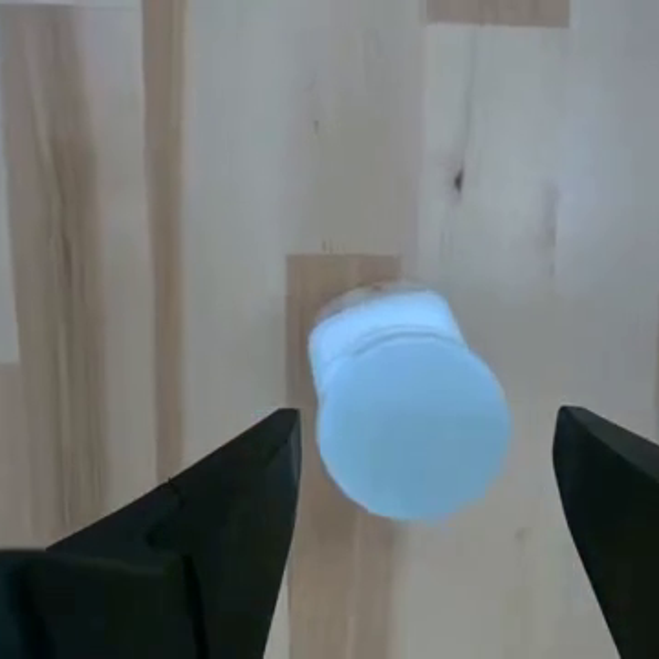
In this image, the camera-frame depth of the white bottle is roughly 11.9cm.
